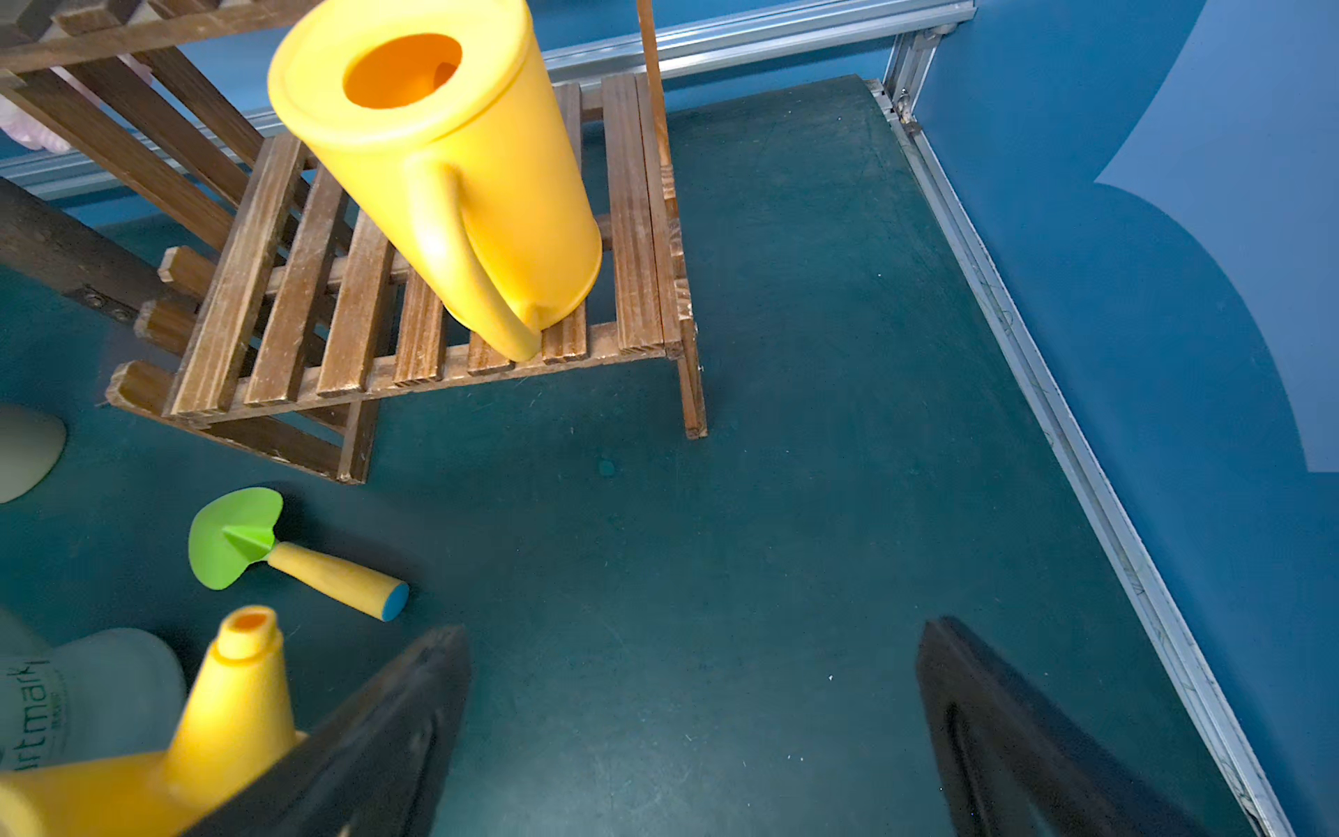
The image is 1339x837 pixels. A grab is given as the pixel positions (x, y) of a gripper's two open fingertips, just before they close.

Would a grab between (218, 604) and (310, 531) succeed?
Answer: Yes

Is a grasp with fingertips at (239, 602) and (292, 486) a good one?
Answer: Yes

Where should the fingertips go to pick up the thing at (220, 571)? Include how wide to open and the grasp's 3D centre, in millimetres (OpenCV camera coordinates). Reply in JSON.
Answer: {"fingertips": [[309, 594], [331, 541]], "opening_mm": 37, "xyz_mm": [-270, 122, 362]}

